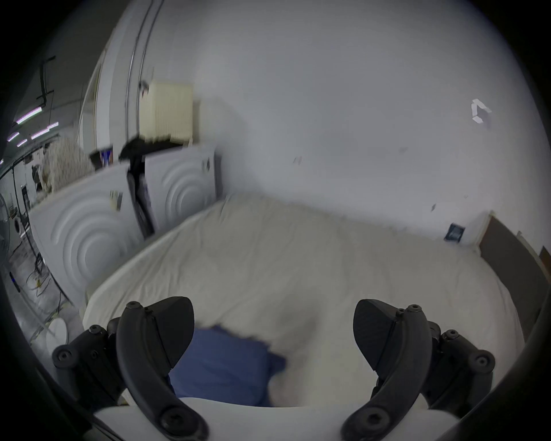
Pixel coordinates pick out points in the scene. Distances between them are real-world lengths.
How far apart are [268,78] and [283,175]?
703 millimetres

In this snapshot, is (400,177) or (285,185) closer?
(400,177)

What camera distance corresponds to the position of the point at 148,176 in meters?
0.653

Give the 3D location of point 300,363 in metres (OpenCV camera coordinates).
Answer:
(0.058, 0.331, 0.283)

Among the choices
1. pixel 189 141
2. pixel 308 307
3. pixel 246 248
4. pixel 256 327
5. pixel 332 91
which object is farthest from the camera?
pixel 189 141

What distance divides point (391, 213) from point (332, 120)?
690mm

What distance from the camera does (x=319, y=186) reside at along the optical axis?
1017mm

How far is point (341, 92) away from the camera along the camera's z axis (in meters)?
0.708

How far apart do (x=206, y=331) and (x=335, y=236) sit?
27.00 inches

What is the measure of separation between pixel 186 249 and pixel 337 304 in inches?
22.86

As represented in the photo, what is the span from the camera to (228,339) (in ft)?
1.031

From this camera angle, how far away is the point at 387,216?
907mm

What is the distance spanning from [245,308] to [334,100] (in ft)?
3.598

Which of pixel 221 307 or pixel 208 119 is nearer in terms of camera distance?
pixel 221 307

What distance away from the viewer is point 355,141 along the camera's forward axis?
815 millimetres

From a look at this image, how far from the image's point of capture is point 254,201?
105.1cm

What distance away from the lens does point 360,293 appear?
1.543 feet

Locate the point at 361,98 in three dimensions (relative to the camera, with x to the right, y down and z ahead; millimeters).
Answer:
(492, -707, 678)

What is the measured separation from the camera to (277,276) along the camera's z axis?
52.5 cm

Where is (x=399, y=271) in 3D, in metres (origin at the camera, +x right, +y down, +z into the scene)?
(0.549, 0.223, 0.565)

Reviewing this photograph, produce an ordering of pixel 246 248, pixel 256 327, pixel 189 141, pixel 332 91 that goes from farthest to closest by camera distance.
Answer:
pixel 189 141
pixel 332 91
pixel 246 248
pixel 256 327

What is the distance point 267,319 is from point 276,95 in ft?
3.856

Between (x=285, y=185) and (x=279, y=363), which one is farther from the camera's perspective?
(x=285, y=185)
